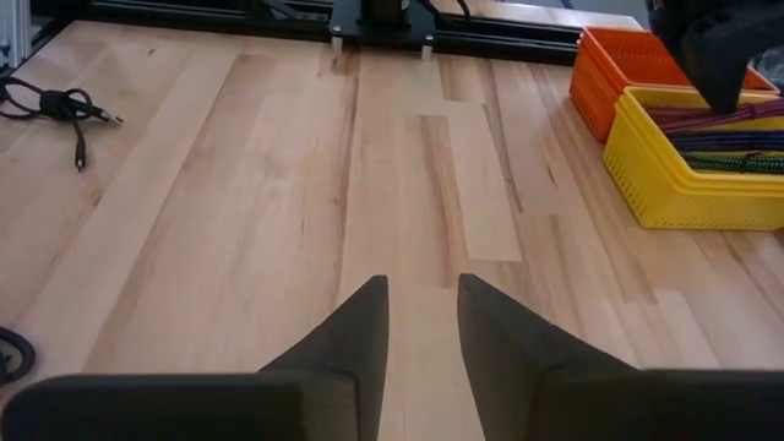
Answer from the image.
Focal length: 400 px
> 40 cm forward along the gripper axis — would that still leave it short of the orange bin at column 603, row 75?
No
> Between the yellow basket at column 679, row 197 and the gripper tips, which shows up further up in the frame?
The yellow basket at column 679, row 197 is further up in the frame.
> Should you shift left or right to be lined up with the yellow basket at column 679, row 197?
The yellow basket at column 679, row 197? right.
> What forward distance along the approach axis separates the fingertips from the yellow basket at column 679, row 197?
Something like 18.2 cm.
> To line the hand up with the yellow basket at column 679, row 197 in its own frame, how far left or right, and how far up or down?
The gripper should go 20.3 cm right and 2.8 cm down.
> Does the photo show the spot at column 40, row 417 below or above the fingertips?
The spot at column 40, row 417 appears below the fingertips in the photo.
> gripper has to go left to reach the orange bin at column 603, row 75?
No
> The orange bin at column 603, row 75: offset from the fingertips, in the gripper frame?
Measured from the fingertips in the tool frame, the orange bin at column 603, row 75 lies 19.5 cm right, 5.6 cm up and 30.9 cm forward.
